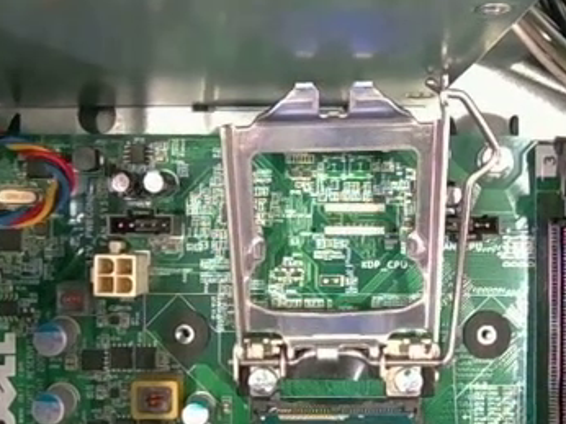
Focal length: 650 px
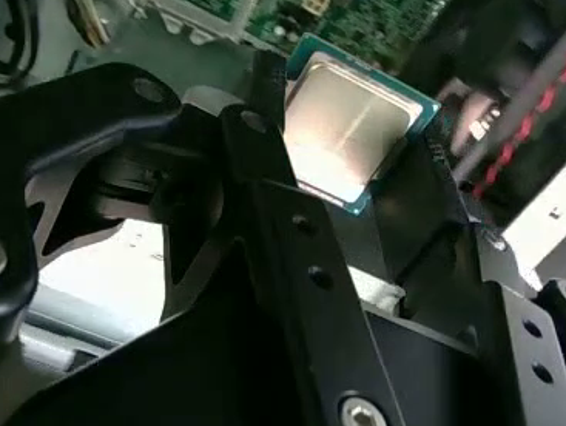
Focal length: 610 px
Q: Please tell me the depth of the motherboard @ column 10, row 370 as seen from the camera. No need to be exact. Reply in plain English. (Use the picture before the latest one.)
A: Somewhere near 17 cm.
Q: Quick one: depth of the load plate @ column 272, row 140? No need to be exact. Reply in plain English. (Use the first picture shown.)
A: Estimated at 14 cm.
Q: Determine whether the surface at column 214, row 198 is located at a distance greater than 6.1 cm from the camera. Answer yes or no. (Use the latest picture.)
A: yes
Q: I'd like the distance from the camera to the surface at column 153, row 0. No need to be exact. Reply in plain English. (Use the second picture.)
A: 28 cm from the camera.
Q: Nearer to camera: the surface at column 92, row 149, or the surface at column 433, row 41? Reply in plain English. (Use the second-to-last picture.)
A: That would be the surface at column 433, row 41.
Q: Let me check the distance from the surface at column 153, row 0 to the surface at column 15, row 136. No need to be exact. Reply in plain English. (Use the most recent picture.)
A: Looks like 22 cm.
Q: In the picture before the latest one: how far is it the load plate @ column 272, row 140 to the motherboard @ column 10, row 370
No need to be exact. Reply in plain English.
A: Around 9 cm.
